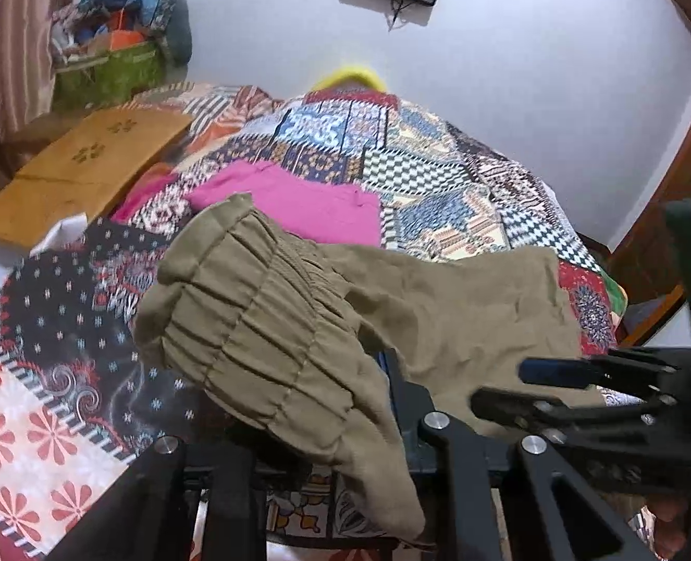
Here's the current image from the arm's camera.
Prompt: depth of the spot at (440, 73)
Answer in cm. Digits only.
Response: 126

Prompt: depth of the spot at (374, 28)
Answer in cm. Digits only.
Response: 113

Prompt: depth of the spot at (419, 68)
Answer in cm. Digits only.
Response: 126

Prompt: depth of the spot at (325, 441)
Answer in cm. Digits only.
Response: 7

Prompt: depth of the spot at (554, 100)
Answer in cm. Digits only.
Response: 124

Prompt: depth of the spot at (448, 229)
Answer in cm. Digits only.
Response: 38

